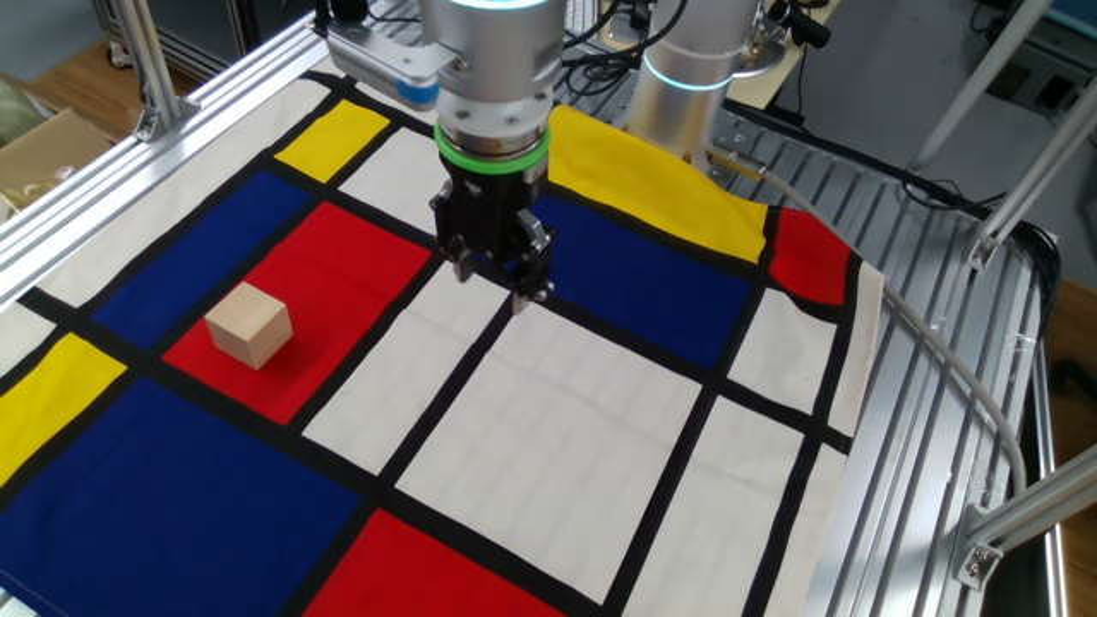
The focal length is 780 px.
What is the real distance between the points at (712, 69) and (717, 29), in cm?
5.8
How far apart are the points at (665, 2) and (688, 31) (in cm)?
4.9
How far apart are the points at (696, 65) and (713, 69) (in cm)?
2.4
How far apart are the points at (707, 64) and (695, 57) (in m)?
0.019
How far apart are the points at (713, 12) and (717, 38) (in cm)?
3.5
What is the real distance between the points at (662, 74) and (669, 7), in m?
0.087
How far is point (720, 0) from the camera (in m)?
0.920
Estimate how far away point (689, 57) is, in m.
0.982
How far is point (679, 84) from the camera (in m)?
1.016
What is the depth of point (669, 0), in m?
0.962
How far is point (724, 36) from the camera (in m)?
0.957
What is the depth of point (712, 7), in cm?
92.8
